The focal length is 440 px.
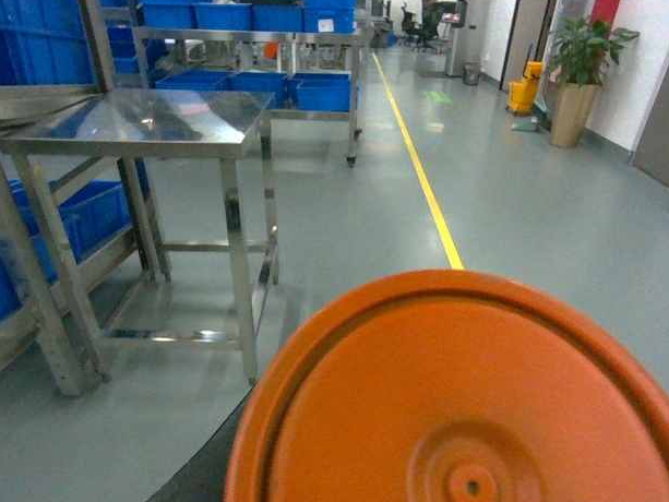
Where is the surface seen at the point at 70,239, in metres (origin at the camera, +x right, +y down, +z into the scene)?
(-0.859, -0.037, 1.420)

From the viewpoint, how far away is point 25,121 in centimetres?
110.3

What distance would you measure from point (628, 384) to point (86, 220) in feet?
5.750

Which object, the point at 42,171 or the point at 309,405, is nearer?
the point at 309,405

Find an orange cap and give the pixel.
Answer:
[462, 402]

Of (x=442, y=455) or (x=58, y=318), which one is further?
(x=58, y=318)

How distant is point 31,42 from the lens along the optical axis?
4.008 ft

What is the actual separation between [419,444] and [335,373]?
0.023m

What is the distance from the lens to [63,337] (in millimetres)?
1233

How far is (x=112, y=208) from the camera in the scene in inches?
68.40

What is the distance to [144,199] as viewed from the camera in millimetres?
1706

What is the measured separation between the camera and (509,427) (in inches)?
3.54

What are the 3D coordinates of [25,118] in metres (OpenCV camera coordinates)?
(-0.777, -0.334, 1.102)

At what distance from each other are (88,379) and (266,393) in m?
1.567

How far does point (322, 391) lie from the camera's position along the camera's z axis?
9.6 centimetres

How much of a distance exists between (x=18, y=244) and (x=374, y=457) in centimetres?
123.2

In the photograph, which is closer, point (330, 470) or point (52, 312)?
point (330, 470)

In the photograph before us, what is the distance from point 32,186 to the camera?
1.039 meters
